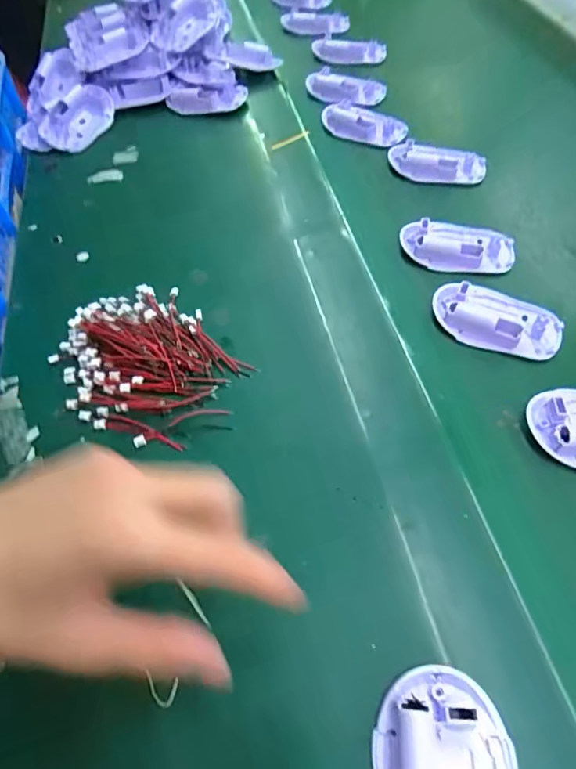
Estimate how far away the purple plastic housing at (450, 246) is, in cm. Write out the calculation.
Edges: (399, 239), (515, 260)
True size: about 10.3 cm
Apparent size = sqrt((515 - 399)^2 + (260 - 239)^2) = 118 px
Focal length: about 500 px
Distance from the camera = focal length * true size / apparent size = 500 * 10.3 / 118 = 43.6 cm
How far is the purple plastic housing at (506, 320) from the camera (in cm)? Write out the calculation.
Edges: (431, 302), (561, 344)
True size: about 10.6 cm
Apparent size = sqrt((561 - 431)^2 + (344 - 302)^2) = 137 px
Distance from the camera = focal length * true size / apparent size = 500 * 10.6 / 137 = 38.7 cm
